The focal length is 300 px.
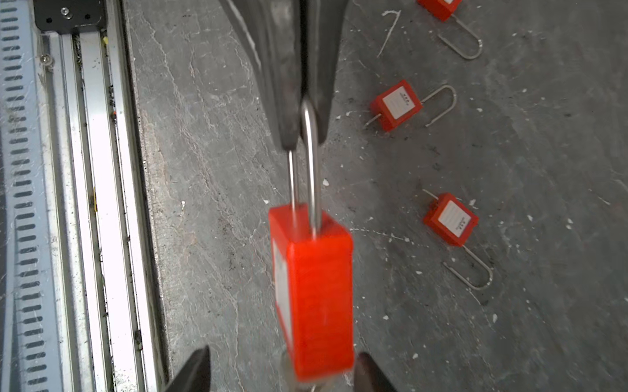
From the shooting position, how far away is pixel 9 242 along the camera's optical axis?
26.8 centimetres

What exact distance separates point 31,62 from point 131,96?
0.109 metres

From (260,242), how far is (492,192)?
289 millimetres

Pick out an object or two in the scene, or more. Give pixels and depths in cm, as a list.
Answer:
- held padlock [313,293]: 9.0 cm

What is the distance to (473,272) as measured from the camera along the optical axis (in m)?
0.373

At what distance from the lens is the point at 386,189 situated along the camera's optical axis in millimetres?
362

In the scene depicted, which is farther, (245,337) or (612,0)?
(612,0)

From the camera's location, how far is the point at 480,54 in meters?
0.411

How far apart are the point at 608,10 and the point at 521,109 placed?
0.200m

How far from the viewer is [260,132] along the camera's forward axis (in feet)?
1.109

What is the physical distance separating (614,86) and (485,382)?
401 millimetres

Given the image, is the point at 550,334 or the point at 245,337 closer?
the point at 245,337

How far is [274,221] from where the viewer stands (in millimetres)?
104

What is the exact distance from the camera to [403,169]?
0.370m

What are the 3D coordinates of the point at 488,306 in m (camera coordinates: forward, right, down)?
(0.372, 0.200, 0.121)

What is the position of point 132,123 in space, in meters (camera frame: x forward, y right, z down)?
(0.313, -0.205, -0.076)

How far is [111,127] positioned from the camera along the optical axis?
307mm

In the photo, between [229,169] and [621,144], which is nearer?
[229,169]
